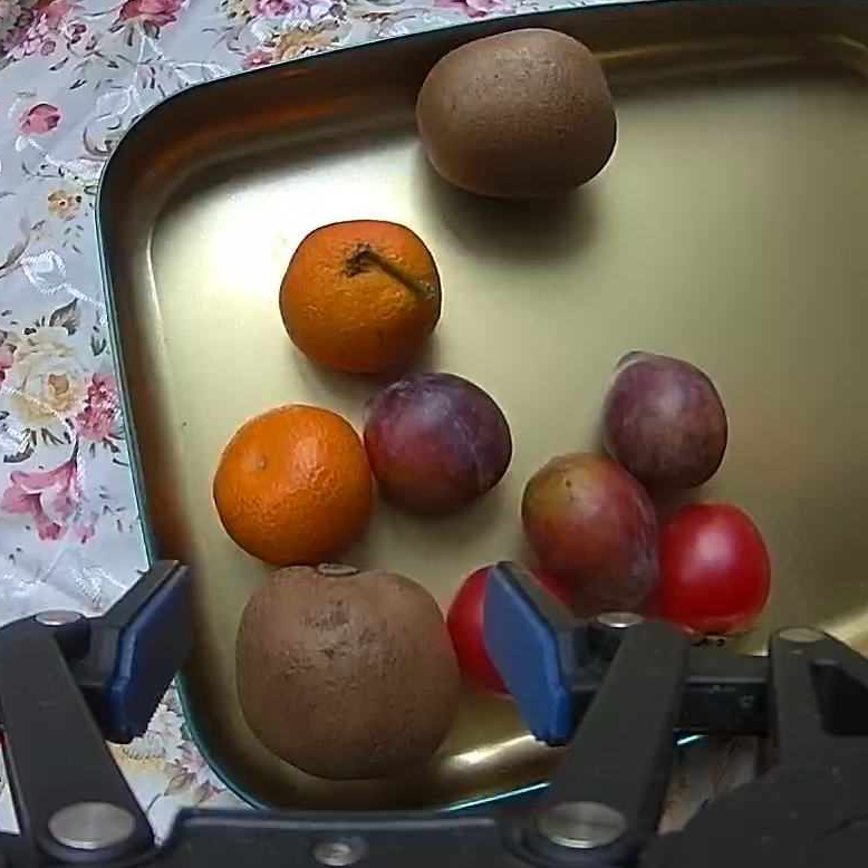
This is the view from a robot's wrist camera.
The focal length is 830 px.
What's the kiwi near [343, 658]'s width?
[A] 1.8 centimetres
[B] 3.1 centimetres
[C] 1.1 centimetres
[D] 5.1 centimetres
[D] 5.1 centimetres
Estimate depth: the orange near [292, 476].
[A] 42.1 centimetres
[B] 88.7 centimetres
[C] 186.9 centimetres
[D] 20.0 centimetres
[D] 20.0 centimetres
Tell me how far into the scene the gold tray sits, measured from the camera.
[A] 13.1 centimetres
[B] 6.6 centimetres
[C] 25.6 centimetres
[C] 25.6 centimetres
